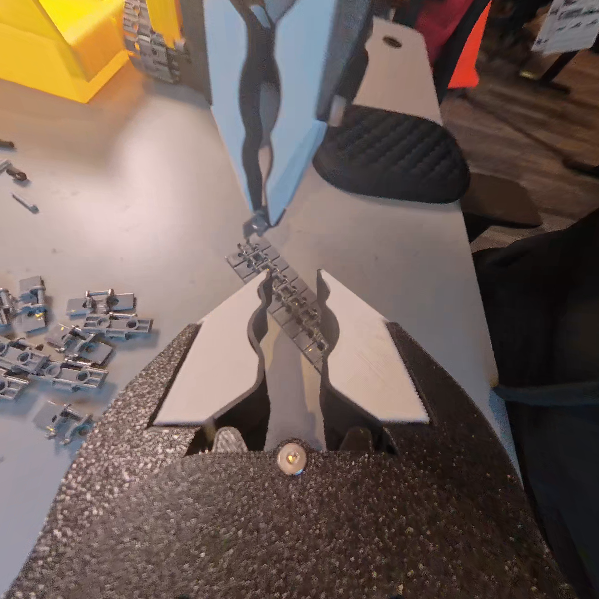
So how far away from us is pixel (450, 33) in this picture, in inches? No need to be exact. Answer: Relative to the camera, pixel (450, 33) sits at a depth of 29 in.
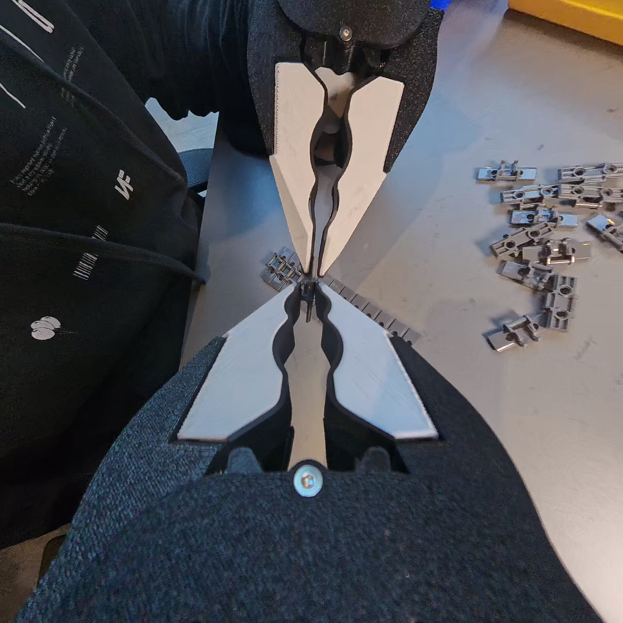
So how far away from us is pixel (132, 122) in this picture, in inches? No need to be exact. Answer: Relative to the camera, pixel (132, 122) sits at a depth of 10 in.
